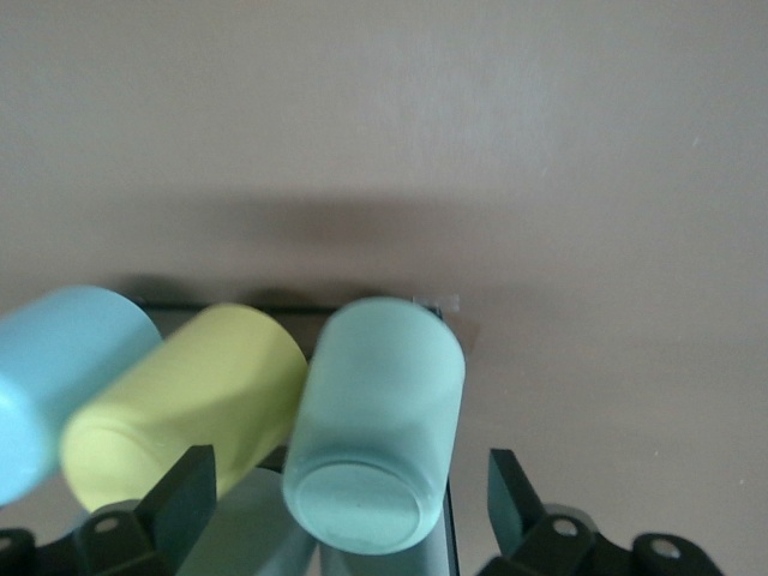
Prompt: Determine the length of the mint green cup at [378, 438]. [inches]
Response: 4.1 in

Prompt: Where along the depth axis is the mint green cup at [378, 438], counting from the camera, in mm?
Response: 161 mm

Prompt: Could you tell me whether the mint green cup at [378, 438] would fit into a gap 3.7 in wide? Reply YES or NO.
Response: YES

